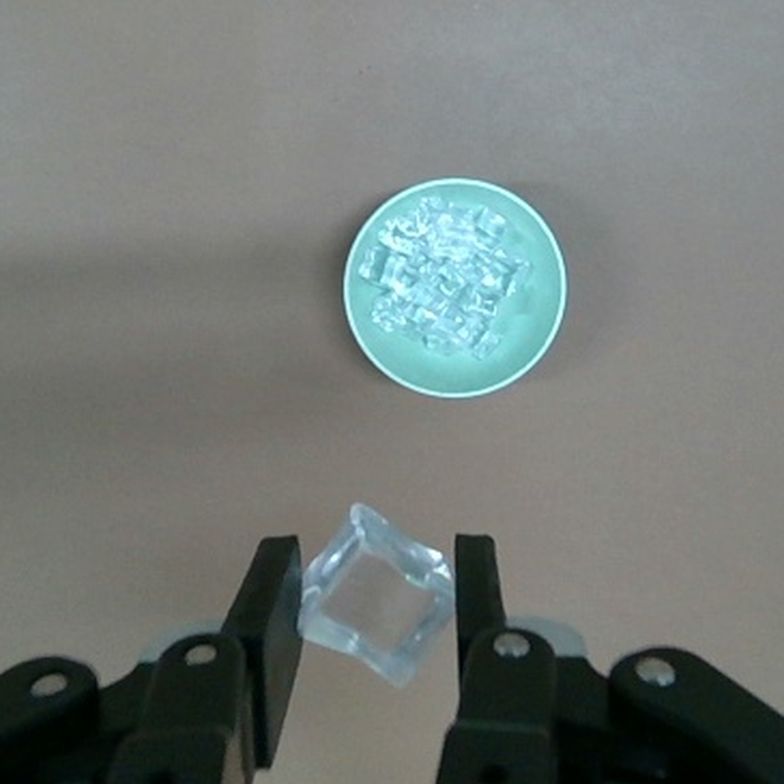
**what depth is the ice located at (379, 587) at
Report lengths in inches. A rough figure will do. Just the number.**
7

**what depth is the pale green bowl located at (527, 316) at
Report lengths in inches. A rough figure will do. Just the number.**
21

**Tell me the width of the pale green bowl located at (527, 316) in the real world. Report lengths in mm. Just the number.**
136

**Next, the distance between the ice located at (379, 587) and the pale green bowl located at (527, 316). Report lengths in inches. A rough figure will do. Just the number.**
15

